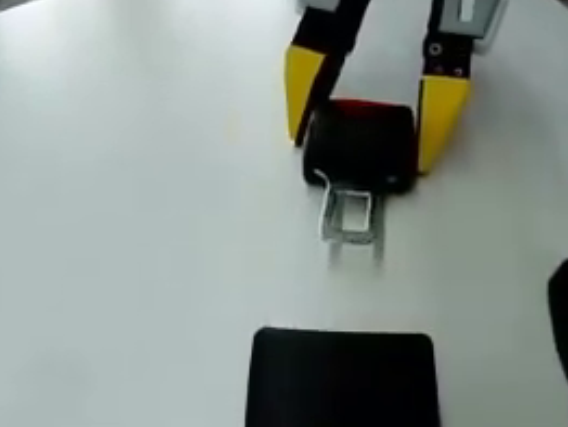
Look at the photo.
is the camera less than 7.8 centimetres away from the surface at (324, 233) nope
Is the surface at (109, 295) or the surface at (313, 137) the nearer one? Closer: the surface at (109, 295)
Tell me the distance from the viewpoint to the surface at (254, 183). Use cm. Looks like 21 centimetres.
